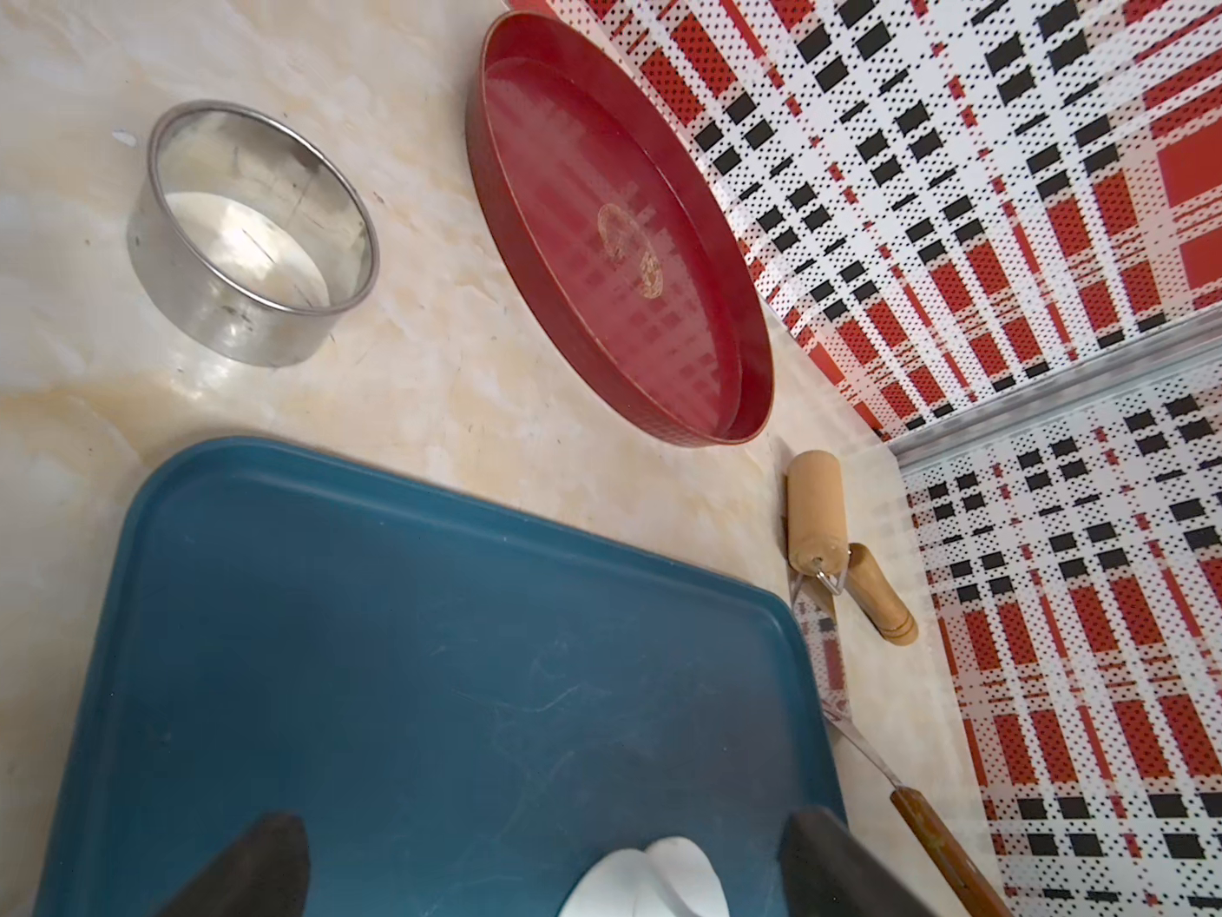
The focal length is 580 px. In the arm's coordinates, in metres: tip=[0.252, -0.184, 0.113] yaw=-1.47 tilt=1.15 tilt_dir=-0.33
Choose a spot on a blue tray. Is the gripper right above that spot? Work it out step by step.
Blue tray: at (418, 630)
Spot straight below the gripper: (296, 851)
Offset right in the image ≈ 0.030 m
Offset up in the image ≈ 0.063 m
Image right, in the arm's axes = (cos(yaw), sin(yaw)) = (cos(-1.47), sin(-1.47)) = (0.101, -0.995)
Image up, in the arm's axes = (-sin(yaw), cos(yaw)) = (0.995, 0.101)
Move = offset right * image right + offset up * image up = 0.030 * (0.101, -0.995) + 0.063 * (0.995, 0.101) = (0.066, -0.023) m
New position = tip + move = (0.252, -0.184) + (0.066, -0.023) = (0.318, -0.207) m
Distance to move = sqrt(0.066^2 + (-0.023)^2) = 0.070 m
Lined up (within 0.02 m)? 0.070 >= 0.02, so no
